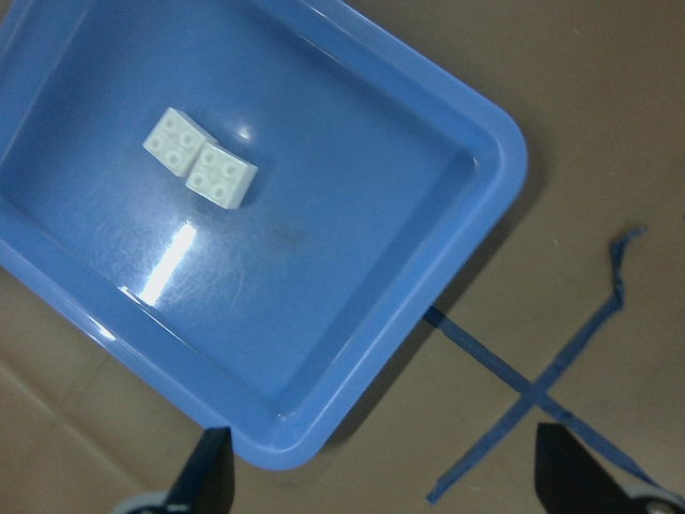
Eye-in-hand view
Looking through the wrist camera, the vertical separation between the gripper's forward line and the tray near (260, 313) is 0.3 centimeters up.
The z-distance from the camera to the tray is 33.8 centimeters.
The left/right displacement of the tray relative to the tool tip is 7.0 centimeters left.
